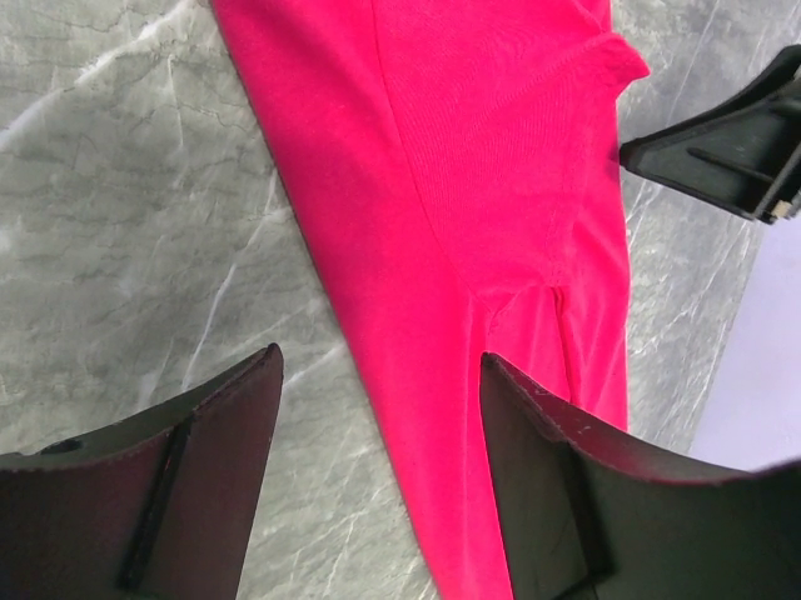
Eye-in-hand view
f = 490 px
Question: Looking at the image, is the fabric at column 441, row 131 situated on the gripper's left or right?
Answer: Right

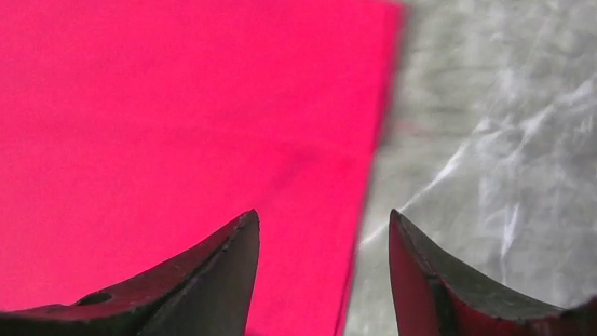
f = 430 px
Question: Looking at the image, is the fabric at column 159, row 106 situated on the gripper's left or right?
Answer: Left

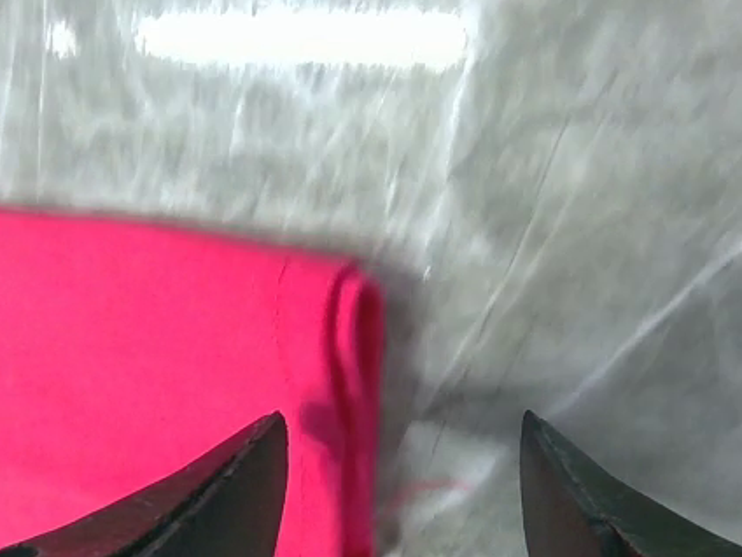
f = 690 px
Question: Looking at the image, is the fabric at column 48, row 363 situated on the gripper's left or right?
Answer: Left

